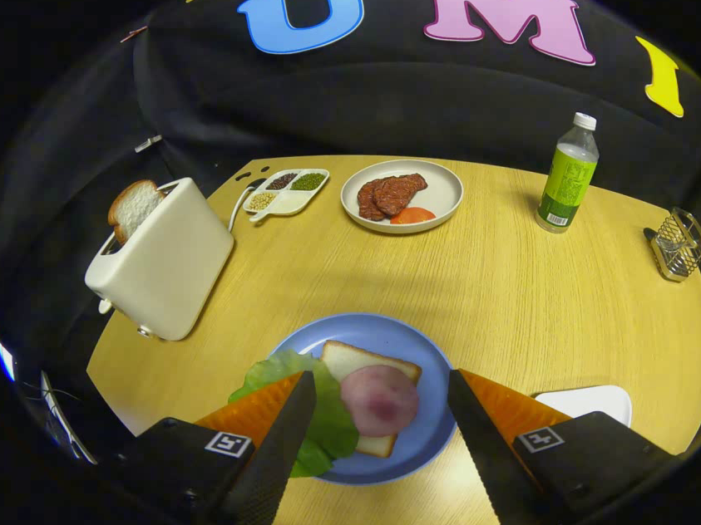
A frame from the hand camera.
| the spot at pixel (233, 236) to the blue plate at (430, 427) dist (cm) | 45.1 |
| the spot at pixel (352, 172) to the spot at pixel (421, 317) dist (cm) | 39.1 |
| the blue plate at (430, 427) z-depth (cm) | 19.6 |
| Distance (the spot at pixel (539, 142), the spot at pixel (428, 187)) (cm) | 30.2 |
